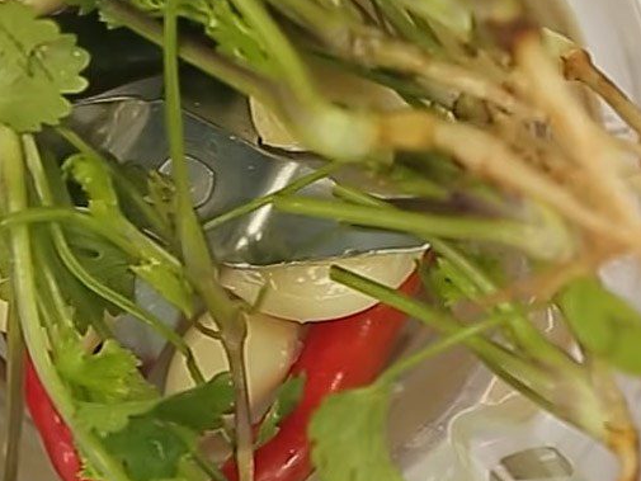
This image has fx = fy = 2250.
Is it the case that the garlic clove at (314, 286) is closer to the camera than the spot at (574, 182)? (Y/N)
N.

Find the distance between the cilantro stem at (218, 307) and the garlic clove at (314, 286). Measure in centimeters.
3.3 cm.

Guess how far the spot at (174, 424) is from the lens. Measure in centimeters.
27.0 cm.

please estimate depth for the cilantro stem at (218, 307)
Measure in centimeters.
27.7 cm.

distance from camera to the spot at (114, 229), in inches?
10.7 in.

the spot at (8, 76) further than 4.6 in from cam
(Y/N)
Y.

